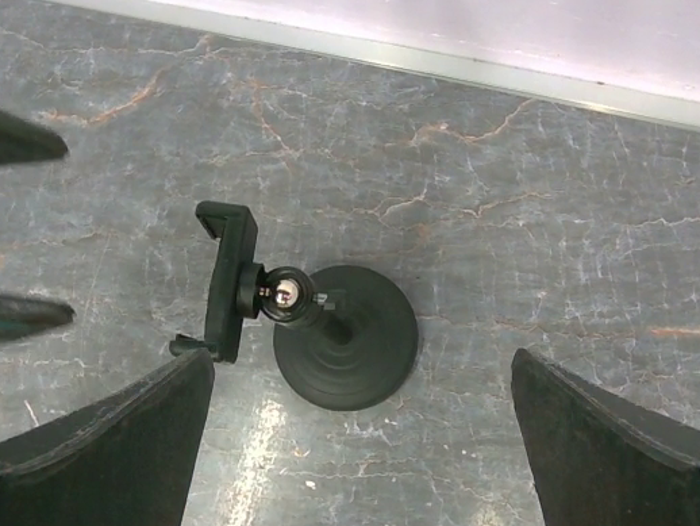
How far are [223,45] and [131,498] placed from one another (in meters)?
0.485

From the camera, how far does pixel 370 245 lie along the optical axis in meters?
0.431

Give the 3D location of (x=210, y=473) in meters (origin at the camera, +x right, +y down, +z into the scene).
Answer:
(-0.108, 0.164, 0.405)

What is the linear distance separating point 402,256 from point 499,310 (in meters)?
0.087

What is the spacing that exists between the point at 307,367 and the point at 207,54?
312 millimetres

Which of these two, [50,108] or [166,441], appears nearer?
[166,441]

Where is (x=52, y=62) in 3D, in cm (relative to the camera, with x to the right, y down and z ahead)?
(-29.5, -19.8, 53.9)

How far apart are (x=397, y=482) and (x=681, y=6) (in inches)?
15.22

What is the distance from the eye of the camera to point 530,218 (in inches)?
16.32

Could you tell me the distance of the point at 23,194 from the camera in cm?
50.4

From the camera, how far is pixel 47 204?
49.6 centimetres

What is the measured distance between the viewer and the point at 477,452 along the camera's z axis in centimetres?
37.5

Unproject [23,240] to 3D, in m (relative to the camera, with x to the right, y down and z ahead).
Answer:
(-0.298, -0.021, 0.490)

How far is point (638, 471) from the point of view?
0.255ft

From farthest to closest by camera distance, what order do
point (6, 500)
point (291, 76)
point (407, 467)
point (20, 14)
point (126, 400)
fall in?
point (20, 14)
point (291, 76)
point (407, 467)
point (126, 400)
point (6, 500)

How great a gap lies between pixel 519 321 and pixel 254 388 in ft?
0.697

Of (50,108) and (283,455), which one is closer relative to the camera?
(283,455)

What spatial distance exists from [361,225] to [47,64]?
0.365 meters

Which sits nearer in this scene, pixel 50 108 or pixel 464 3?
pixel 464 3

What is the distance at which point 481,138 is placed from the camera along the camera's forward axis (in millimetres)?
439

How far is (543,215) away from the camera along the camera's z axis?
0.413 m

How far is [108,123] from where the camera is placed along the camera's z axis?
508 mm

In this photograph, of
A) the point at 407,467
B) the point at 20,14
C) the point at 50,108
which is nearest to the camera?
the point at 407,467
